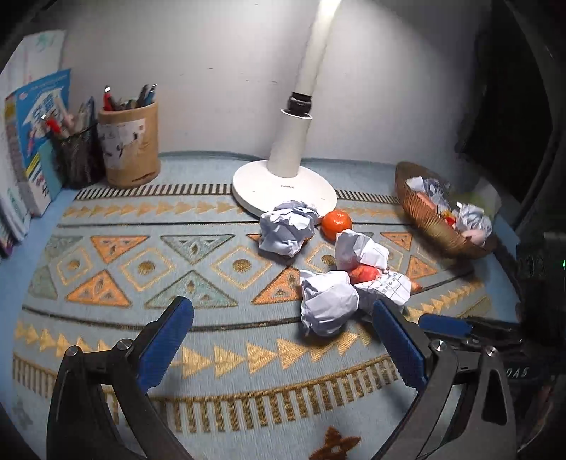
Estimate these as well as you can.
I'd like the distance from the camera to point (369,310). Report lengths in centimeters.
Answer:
It's 18.9 centimeters away.
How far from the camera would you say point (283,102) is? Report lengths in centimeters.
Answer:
About 31.8 centimeters.
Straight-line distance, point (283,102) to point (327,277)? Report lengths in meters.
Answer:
About 0.298 meters apart.
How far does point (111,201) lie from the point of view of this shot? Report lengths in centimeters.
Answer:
It's roughly 24.0 centimeters from the lens.
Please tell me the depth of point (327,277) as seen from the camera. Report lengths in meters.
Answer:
0.179 meters or so.
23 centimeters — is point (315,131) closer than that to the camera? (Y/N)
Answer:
N
